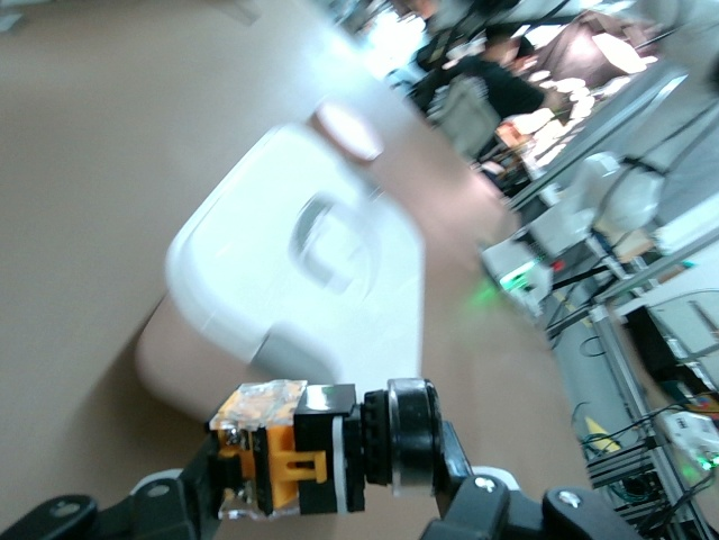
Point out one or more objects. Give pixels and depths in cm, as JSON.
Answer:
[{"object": "switch", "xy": [320, 450], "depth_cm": 12.2}]

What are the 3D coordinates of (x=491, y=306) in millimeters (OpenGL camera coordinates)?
(314, -77, -1064)

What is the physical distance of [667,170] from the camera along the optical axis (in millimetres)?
896

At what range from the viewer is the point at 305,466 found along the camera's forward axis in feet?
0.41

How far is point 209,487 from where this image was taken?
4.97 inches

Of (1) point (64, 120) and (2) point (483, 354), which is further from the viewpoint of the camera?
(2) point (483, 354)

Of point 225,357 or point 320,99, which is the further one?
point 320,99

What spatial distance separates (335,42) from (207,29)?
755mm

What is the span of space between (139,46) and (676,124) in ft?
3.23

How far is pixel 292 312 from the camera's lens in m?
0.34

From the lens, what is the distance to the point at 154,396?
0.39 metres

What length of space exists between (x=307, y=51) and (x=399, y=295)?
1062 millimetres

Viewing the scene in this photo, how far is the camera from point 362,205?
21.80 inches

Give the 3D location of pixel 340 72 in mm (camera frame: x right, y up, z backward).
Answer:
(-70, 640, -1371)

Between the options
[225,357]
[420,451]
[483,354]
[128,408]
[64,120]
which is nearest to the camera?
[420,451]

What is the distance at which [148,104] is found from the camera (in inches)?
24.52

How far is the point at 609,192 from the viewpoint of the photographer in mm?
997

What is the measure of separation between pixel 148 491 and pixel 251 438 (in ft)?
0.09
